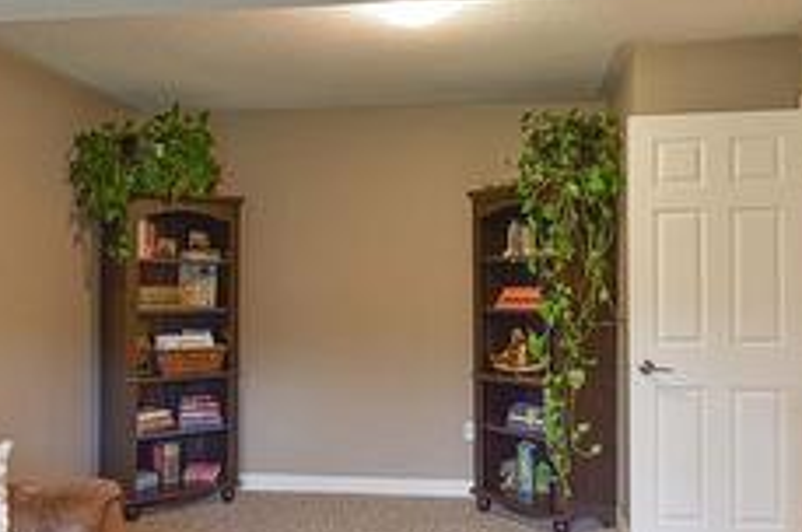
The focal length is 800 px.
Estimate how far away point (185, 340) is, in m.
4.771
